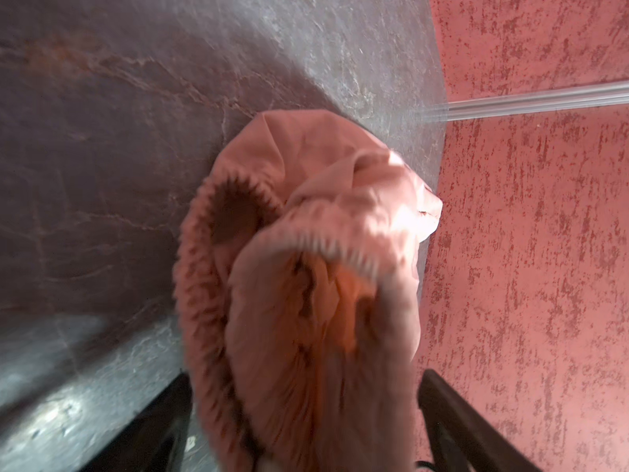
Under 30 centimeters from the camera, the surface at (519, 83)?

no

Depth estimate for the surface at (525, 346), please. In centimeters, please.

63.0

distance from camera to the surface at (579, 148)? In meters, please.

0.618

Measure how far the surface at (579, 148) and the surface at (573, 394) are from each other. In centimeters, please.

50.3

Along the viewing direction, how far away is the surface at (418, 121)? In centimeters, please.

45.6

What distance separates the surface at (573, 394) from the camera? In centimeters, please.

58.4

